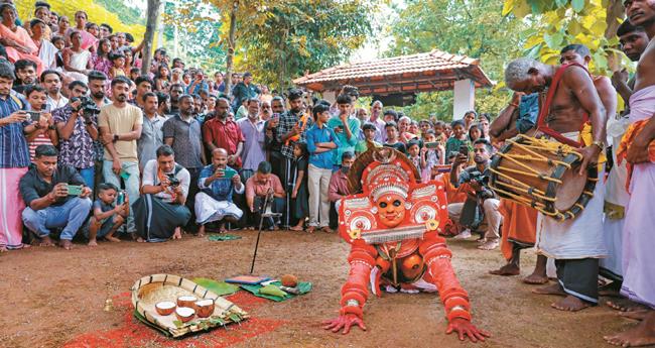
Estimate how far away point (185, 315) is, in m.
3.00
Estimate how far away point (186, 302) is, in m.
3.14
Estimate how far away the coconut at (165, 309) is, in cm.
307.8
